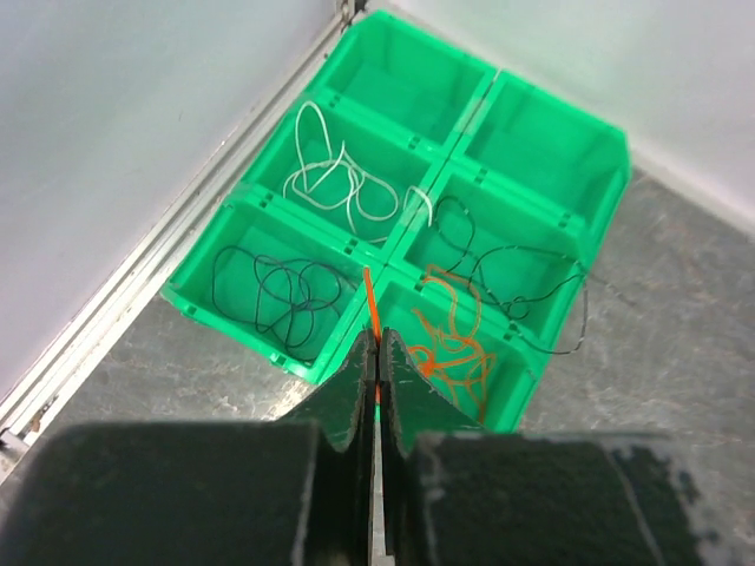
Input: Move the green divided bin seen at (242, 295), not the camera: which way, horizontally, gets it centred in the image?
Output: right
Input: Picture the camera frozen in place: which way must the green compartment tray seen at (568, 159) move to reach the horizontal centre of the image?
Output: left
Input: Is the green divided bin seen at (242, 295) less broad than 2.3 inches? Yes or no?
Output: no
